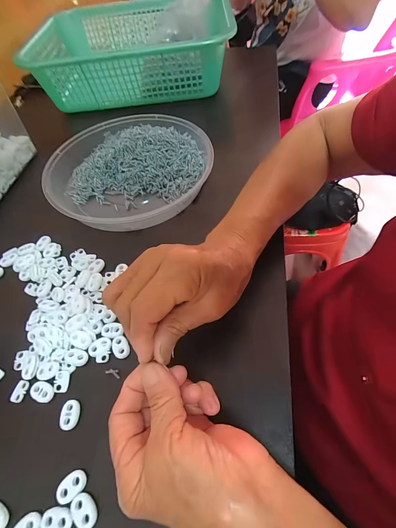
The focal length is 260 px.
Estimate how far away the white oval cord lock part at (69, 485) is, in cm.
19.7
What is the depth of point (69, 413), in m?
0.225
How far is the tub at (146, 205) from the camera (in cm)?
37.5
